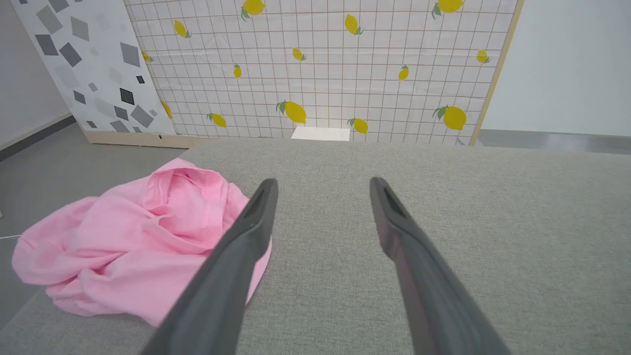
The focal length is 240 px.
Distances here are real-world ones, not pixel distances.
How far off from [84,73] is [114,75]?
150mm

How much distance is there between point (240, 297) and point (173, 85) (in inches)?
42.72

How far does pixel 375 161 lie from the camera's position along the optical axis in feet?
1.23

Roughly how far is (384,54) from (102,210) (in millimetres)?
807

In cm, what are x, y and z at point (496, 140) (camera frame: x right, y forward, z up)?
(81.7, 104.7, 12.3)

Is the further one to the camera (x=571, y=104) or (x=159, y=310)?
(x=571, y=104)

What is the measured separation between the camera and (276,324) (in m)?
0.19

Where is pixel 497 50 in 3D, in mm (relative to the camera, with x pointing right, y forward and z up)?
(561, 707, 359)

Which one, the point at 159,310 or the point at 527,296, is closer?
the point at 159,310

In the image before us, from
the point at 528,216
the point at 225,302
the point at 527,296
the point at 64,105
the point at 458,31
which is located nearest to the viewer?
the point at 225,302

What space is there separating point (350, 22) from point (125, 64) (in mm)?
866

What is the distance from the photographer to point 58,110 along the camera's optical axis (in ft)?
4.53

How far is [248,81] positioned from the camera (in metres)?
0.89

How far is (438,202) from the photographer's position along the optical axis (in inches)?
11.39

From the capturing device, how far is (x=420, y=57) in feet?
2.49

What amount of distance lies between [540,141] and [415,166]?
3.533ft

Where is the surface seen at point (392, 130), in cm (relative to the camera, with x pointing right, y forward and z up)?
(30.3, 91.6, 14.3)

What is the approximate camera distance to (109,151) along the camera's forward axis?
117.2 cm

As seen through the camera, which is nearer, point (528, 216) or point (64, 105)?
point (528, 216)

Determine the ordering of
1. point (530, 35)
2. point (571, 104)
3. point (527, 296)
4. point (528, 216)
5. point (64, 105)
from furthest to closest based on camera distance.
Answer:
point (64, 105), point (571, 104), point (530, 35), point (528, 216), point (527, 296)

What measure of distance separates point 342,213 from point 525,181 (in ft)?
0.85

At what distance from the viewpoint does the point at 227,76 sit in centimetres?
89.0

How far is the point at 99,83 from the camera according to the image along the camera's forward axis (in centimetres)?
98.1
